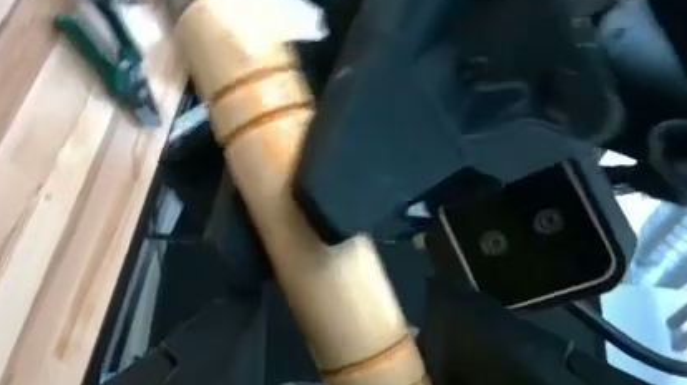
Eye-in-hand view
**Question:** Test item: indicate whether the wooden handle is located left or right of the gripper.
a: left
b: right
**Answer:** a: left

